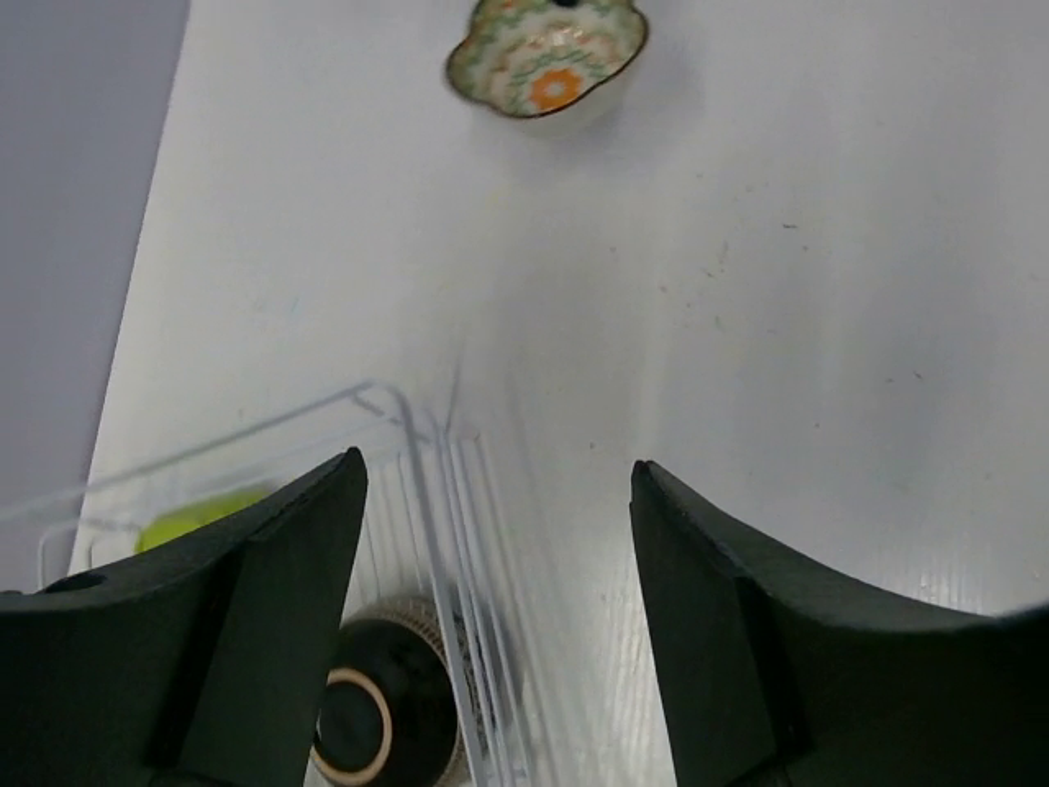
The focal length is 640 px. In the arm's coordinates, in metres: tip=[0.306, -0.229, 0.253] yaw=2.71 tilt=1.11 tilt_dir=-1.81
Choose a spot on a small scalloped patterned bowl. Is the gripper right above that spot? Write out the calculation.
Small scalloped patterned bowl: at (548, 64)
Going straight down, the gripper lands at: (659, 505)
Offset right in the image ≈ -0.037 m
Offset up in the image ≈ 0.225 m
Image right, in the arm's axes = (cos(yaw), sin(yaw)) = (cos(2.71), sin(2.71)) = (-0.908, 0.418)
Image up, in the arm's axes = (-sin(yaw), cos(yaw)) = (-0.418, -0.908)
Move = offset right * image right + offset up * image up = -0.037 * (-0.908, 0.418) + 0.225 * (-0.418, -0.908) = (-0.060, -0.220) m
New position = tip + move = (0.306, -0.229) + (-0.060, -0.220) = (0.246, -0.449) m
Length of the move = sqrt((-0.060)^2 + (-0.220)^2) = 0.228 m
Lined up (within 0.02 m)? 0.228 >= 0.02, so no
